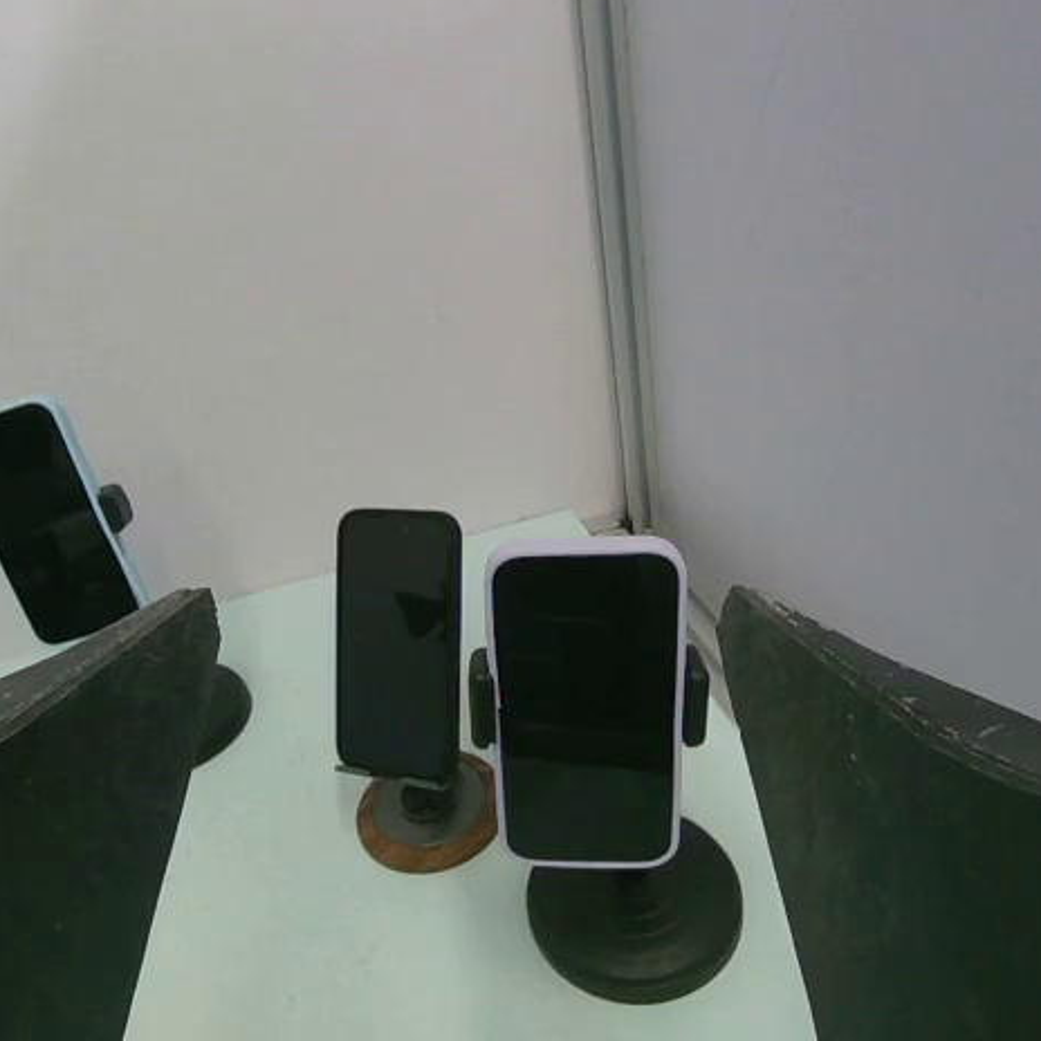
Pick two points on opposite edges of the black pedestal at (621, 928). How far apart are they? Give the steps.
Actual size ~ 10.6 cm
Endpoints: (543, 953), (742, 891)
Apparent size = sqrt((742 - 543)**2 + (953 - 891)**2) = 208 px
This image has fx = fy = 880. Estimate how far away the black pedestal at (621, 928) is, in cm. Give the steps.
Distance from the camera = focal length * actual size / apparent size = 880 * 10.6 / 208 = 44.8 cm
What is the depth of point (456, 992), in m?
0.435
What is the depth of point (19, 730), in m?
0.088
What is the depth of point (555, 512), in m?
0.833
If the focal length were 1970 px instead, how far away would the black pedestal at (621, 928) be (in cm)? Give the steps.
Distance from the camera = focal length * actual size / apparent size = 1970 * 10.6 / 208 = 100.4 cm
